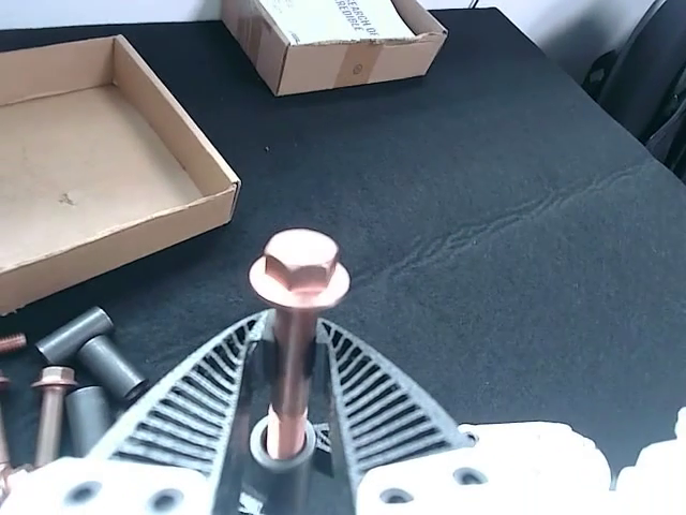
Query: State how much farther from the camera the spare sleeves near 92,354 is than the bolt near 289,361. Answer in inches. Roughly is fine. Digits only.
Result: 5
Query: Give an estimate of the distance between the bolt near 289,361 and the spare sleeves near 92,354. Answer in inches. Roughly is fine. Digits only.
Result: 7
Query: Find the depth of the spot at 405,262. Answer in inches. Roughly is fine. Digits only.
Result: 15
Query: Check: the spot at 511,248 nearer than 11 inches to camera?
Result: Nope
Query: Does the spot at 40,206 or the spot at 271,231 sit farther from the camera?
Result: spot at 271,231
